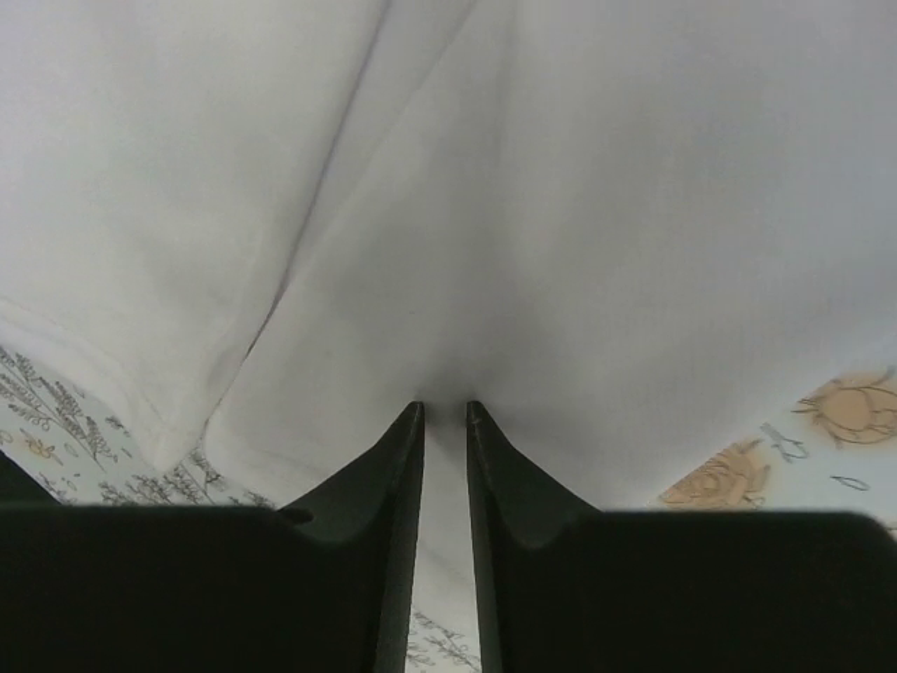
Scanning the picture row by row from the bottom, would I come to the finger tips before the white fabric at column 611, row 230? yes
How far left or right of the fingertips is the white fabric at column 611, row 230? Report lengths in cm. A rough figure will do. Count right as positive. 4
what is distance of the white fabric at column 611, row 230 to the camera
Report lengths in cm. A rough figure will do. 11
